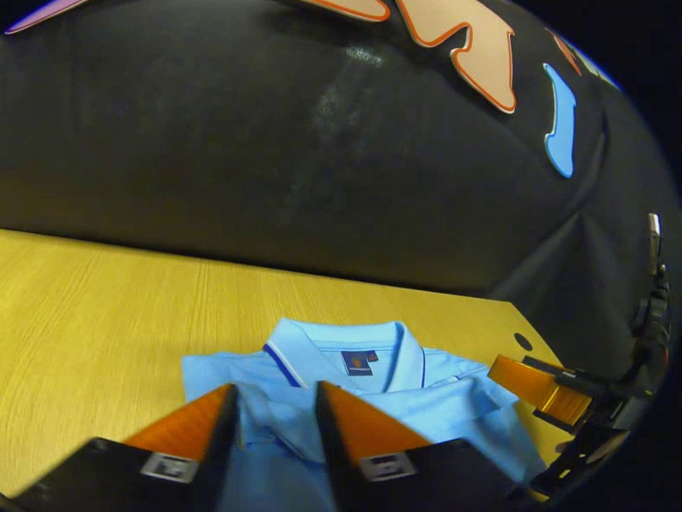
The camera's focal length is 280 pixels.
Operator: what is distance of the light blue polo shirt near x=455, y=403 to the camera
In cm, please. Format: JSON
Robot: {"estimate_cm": 20.0}
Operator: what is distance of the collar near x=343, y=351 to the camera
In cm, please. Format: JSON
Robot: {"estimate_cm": 23.3}
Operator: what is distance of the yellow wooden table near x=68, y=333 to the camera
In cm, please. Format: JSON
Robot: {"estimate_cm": 11.3}
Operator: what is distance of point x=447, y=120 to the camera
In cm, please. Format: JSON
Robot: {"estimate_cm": 24.1}
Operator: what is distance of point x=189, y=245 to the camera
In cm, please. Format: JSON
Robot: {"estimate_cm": 24.3}
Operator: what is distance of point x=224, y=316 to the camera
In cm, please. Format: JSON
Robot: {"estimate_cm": 20.9}
